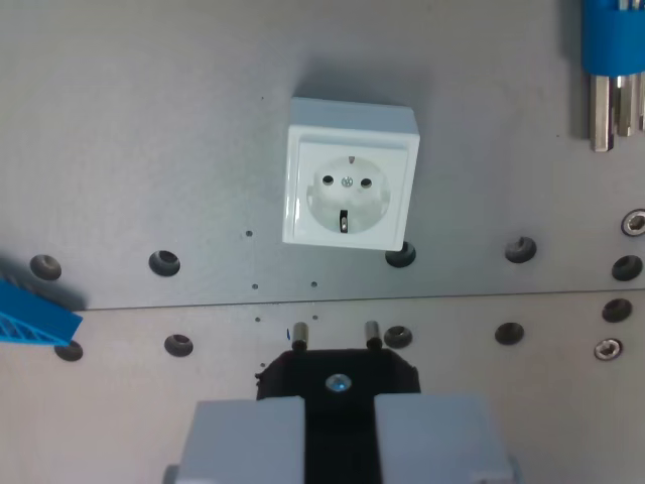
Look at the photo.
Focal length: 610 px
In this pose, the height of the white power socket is 2.0 in.
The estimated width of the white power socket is 2.3 in.
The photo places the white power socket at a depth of 11.6 in.
